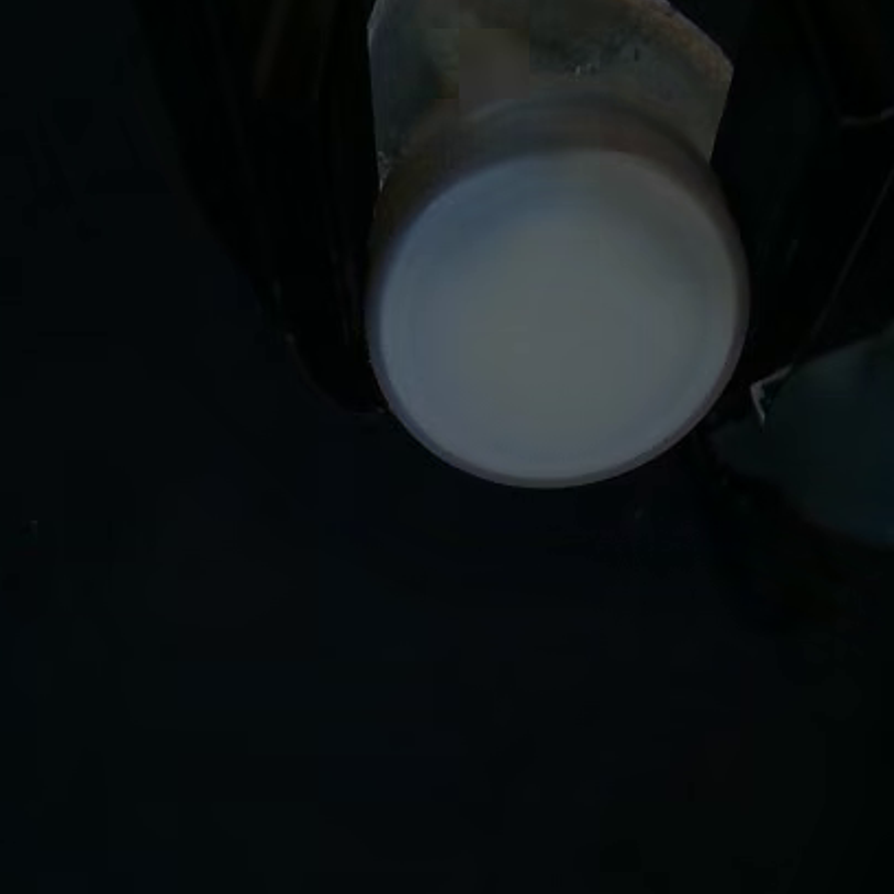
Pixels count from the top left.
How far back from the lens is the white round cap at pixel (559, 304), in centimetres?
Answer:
It's roughly 7.9 cm from the lens.
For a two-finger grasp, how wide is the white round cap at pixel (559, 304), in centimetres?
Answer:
Just about 3.4 cm.
